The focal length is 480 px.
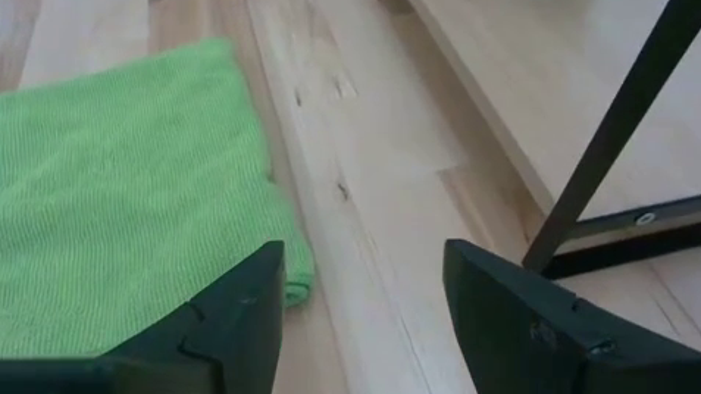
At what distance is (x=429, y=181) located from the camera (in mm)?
259

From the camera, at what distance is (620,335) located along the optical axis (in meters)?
0.065

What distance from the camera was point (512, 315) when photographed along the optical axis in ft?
0.255

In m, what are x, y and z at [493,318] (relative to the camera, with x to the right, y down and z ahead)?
(0.024, 0.021, 0.085)

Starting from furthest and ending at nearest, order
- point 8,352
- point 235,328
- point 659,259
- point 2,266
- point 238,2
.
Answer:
point 238,2 > point 659,259 > point 2,266 > point 8,352 > point 235,328

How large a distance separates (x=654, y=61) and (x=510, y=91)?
0.358 feet

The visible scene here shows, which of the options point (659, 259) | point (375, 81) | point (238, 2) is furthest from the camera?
point (238, 2)

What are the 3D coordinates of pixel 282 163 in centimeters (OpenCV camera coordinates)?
(-3.8, -1.9, 26.5)

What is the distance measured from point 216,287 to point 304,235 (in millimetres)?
157

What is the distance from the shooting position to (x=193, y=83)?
0.279 m

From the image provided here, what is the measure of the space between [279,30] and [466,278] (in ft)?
0.965

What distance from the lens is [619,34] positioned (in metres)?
0.262

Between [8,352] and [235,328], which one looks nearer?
[235,328]

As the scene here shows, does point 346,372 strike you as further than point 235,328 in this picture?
Yes

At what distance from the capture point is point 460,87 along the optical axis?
305 millimetres

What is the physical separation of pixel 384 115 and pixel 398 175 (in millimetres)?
47

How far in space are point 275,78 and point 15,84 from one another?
17.9 cm

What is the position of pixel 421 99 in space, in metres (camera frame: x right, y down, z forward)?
(0.043, -0.061, 0.298)

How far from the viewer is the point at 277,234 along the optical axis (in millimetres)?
213

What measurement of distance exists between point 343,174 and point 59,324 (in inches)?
5.90

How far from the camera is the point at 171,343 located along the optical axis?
62 millimetres

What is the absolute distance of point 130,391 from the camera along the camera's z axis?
3.9 cm

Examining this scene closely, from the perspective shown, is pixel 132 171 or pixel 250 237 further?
pixel 132 171
